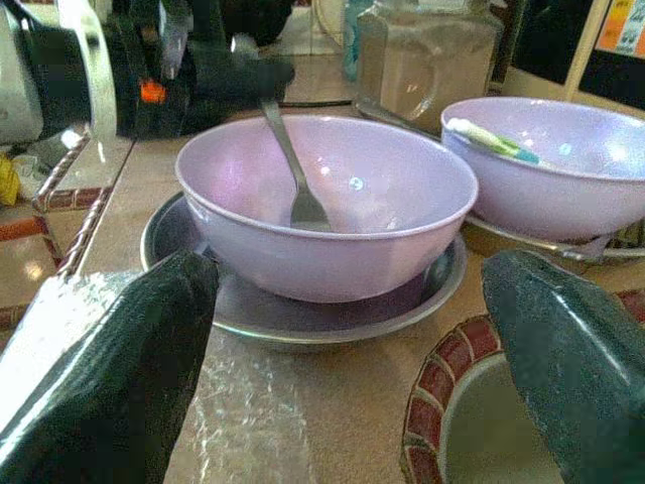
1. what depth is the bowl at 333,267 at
It's 0.153 meters away.
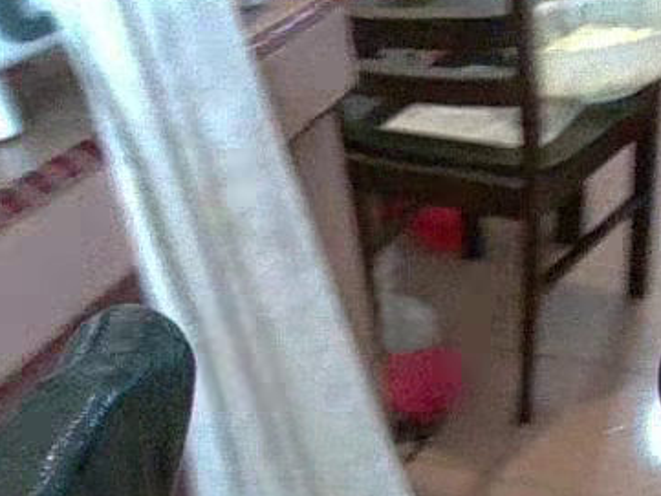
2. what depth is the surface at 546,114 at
It's 1.007 meters away.
